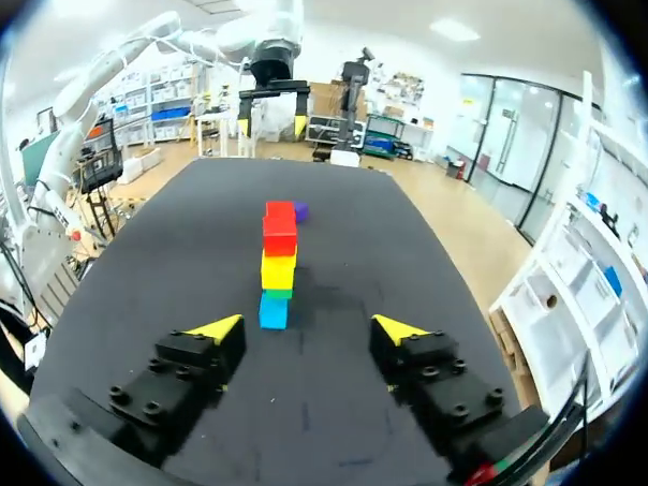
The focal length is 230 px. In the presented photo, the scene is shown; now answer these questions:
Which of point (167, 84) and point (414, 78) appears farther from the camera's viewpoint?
point (414, 78)

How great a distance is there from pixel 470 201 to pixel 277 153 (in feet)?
10.01

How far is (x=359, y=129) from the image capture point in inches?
136.27

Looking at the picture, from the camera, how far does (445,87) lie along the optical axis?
337.8 centimetres

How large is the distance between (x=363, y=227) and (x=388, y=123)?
13.714 feet

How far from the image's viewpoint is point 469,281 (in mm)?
1520

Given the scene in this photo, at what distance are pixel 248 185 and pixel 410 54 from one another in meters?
4.67

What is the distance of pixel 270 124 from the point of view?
363.8 centimetres

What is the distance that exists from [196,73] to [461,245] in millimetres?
4761

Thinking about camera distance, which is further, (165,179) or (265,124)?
(265,124)

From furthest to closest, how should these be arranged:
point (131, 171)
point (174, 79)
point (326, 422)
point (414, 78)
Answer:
point (414, 78), point (174, 79), point (131, 171), point (326, 422)

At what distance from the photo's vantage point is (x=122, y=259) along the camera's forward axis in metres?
0.28

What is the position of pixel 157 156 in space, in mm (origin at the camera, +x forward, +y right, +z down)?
(2429, -2382, -1241)

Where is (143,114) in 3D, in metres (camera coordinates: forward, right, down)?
(2.354, -2.934, -2.099)

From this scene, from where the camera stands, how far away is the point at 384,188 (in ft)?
2.08

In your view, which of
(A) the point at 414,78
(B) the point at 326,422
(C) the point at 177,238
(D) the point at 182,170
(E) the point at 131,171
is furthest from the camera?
(A) the point at 414,78

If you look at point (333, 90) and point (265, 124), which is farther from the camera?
point (265, 124)

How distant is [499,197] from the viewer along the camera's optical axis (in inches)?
118.22

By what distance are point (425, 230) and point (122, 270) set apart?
60.3cm

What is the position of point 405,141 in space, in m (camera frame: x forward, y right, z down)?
(4.106, 1.672, -2.074)

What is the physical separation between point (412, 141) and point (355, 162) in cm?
254.5

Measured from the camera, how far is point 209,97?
6.067 ft

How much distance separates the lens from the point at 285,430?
157mm
